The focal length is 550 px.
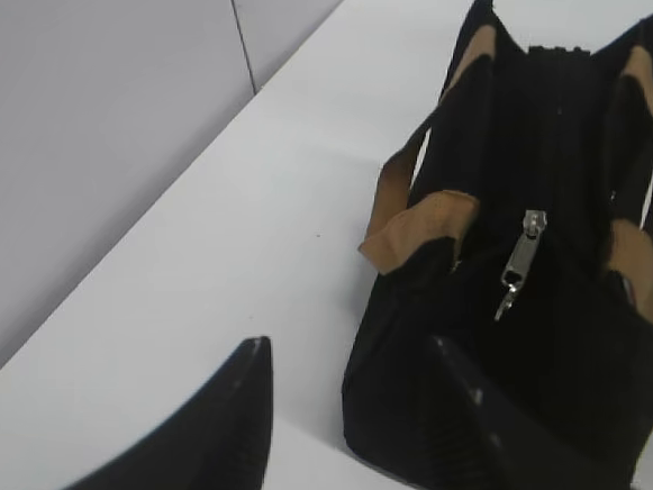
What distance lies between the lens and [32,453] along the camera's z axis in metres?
0.319

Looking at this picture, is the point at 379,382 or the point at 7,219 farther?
the point at 7,219

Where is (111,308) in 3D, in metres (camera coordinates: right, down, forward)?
(-0.147, 0.043, 0.384)

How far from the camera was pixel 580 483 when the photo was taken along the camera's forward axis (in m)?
0.068

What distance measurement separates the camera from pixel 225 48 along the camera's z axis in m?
0.551

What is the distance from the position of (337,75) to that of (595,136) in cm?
34.7

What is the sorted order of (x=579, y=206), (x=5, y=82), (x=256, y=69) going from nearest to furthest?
(x=579, y=206) → (x=5, y=82) → (x=256, y=69)

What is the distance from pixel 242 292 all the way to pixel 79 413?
0.127 meters

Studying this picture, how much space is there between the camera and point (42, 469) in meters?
0.314

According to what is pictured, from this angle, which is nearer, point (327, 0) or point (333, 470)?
point (333, 470)

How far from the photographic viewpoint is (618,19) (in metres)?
0.645

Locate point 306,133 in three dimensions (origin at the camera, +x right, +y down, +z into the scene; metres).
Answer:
(-0.019, -0.107, 0.525)

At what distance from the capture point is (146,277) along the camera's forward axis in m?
0.404

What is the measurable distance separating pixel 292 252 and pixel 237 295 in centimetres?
5.9

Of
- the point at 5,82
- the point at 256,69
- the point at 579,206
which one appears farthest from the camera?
the point at 256,69

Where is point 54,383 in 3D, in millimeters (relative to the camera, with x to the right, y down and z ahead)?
(-165, 84, 344)

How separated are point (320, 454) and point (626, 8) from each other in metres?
0.646

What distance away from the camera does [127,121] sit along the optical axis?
1.551 ft

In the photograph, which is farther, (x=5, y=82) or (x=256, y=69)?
(x=256, y=69)

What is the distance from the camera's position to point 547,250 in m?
0.240

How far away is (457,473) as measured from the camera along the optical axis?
0.091m

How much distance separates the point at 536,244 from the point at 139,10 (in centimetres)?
37.6

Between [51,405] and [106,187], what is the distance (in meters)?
0.195
